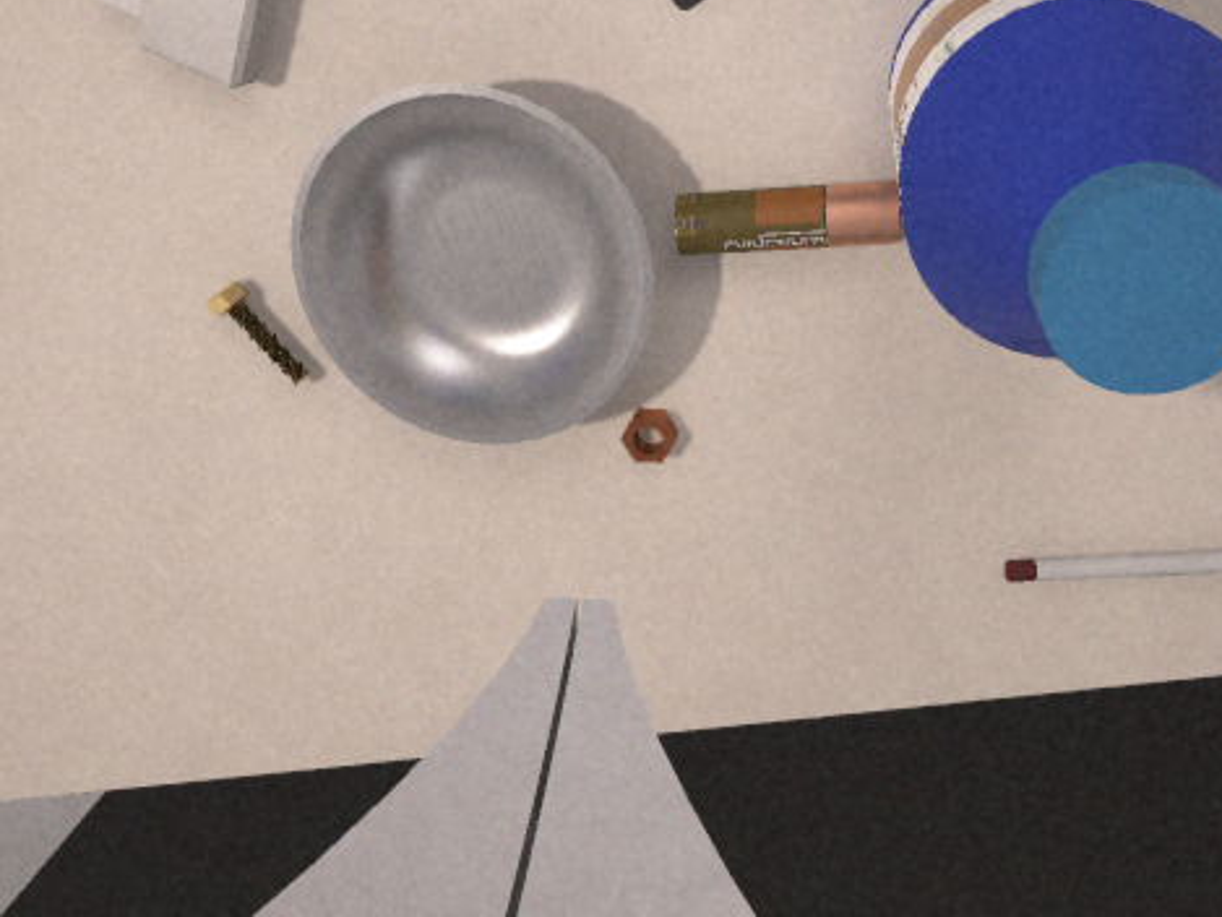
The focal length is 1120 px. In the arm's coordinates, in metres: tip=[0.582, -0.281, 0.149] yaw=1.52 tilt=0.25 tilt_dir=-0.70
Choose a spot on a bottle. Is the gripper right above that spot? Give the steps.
Bottle: pixel (1066, 118)
Spot straight below the gripper: (725, 248)
Gap right in the picture: about 0.065 m
Gap up in the picture: about 0.066 m
Picture right, in the arm's axes = (cos(yaw), sin(yaw)) = (cos(1.52), sin(1.52)) = (0.051, 0.999)
Picture up, in the arm's axes = (-sin(yaw), cos(yaw)) = (-0.999, 0.051)
Move = gap right * picture right + gap up * picture up = 0.065 * (0.051, 0.999) + 0.066 * (-0.999, 0.051) = (-0.063, 0.068) m
Goal = tip + move = (0.582, -0.281) + (-0.063, 0.068) = (0.519, -0.213) m
Distance to move = sqrt((-0.063)^2 + 0.068^2) = 0.093 m
Lined up (within 0.02 m)? 0.093 >= 0.02, so no
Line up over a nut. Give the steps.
Nut: pixel (650, 449)
Spot straight below the gripper: (725, 248)
Gap right in the picture: about -0.022 m
Gap up in the picture: about -0.075 m
Picture right, in the arm's axes = (cos(yaw), sin(yaw)) = (cos(1.52), sin(1.52)) = (0.051, 0.999)
Picture up, in the arm's axes = (-sin(yaw), cos(yaw)) = (-0.999, 0.051)
Move = gap right * picture right + gap up * picture up = -0.022 * (0.051, 0.999) + (-0.075) * (-0.999, 0.051) = (0.074, -0.026) m
Goal = tip + move = (0.582, -0.281) + (0.074, -0.026) = (0.656, -0.307) m
Distance to move = sqrt(0.074^2 + (-0.026)^2) = 0.078 m
Already lined up (within 0.02 m)? 0.078 >= 0.02, so no
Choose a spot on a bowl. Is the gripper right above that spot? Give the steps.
Bowl: pixel (472, 264)
Spot straight below the gripper: (725, 248)
Gap right in the picture: about -0.081 m
Gap up in the picture: about -0.016 m
Picture right, in the arm's axes = (cos(yaw), sin(yaw)) = (cos(1.52), sin(1.52)) = (0.051, 0.999)
Picture up, in the arm's axes = (-sin(yaw), cos(yaw)) = (-0.999, 0.051)
Move = gap right * picture right + gap up * picture up = -0.081 * (0.051, 0.999) + (-0.016) * (-0.999, 0.051) = (0.012, -0.082) m
Goal = tip + move = (0.582, -0.281) + (0.012, -0.082) = (0.594, -0.363) m
Distance to move = sqrt(0.012^2 + (-0.082)^2) = 0.083 m
Lined up (within 0.02 m)? 0.083 >= 0.02, so no
